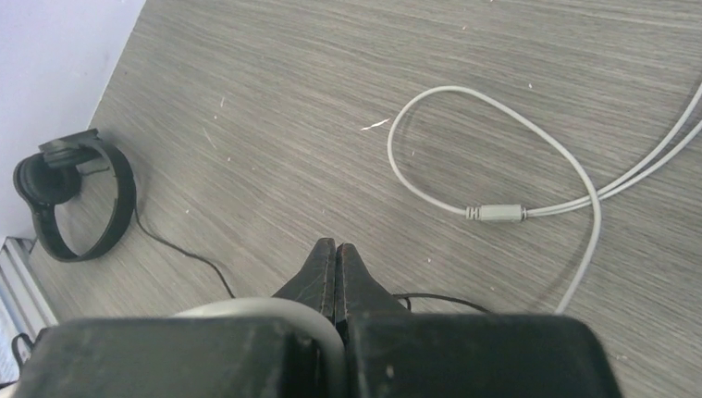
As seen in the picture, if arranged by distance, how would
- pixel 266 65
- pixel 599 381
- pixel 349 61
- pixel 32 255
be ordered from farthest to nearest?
pixel 32 255
pixel 266 65
pixel 349 61
pixel 599 381

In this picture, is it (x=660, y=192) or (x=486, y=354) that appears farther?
(x=660, y=192)

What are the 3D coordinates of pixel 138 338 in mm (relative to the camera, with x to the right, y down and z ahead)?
(-18, 12, 33)

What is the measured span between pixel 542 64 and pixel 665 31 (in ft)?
0.211

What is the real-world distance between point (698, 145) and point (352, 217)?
212 millimetres

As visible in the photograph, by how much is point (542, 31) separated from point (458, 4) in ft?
0.223

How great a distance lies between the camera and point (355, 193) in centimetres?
31.4

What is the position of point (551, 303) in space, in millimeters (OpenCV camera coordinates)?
(117, 61, 233)

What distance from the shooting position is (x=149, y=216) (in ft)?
1.445

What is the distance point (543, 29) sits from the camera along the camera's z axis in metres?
0.267

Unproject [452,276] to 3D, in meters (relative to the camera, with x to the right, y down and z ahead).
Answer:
(0.067, 0.051, 0.264)

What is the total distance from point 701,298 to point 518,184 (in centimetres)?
10.6

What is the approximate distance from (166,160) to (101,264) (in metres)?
0.154

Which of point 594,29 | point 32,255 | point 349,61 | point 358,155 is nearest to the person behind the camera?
point 594,29

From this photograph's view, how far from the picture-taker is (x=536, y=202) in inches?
9.77

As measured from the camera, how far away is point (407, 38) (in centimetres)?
31.8

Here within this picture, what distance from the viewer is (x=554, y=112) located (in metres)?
0.253

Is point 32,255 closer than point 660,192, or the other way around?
point 660,192

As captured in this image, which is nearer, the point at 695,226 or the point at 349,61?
the point at 695,226

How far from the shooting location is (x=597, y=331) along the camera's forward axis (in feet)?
0.721

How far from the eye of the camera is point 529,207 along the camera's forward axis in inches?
9.83

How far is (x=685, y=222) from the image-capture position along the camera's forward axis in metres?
0.211

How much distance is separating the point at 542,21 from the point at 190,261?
361 mm
